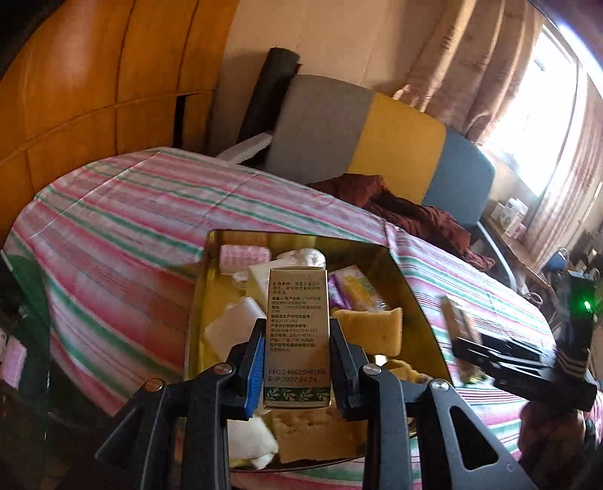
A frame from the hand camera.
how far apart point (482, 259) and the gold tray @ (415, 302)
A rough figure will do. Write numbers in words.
Sixty-eight centimetres
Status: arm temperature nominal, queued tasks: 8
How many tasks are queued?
8 tasks
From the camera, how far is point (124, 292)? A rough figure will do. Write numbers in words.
Twenty-four centimetres
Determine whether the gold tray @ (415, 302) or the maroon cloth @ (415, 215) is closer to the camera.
The gold tray
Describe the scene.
A black gripper holds a small printed box above a gold tray of assorted items on a bed with a striped cover. A second gripper is at the right, also holding a small box. Behind the bed are a chair with a dark red cloth on it, a curtained window and a wooden panel.
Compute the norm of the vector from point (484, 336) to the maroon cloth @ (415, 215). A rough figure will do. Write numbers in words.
Fifty-three centimetres
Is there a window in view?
Yes, there is a bright window at the upper right.
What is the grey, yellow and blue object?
It is the backrest of a chair.
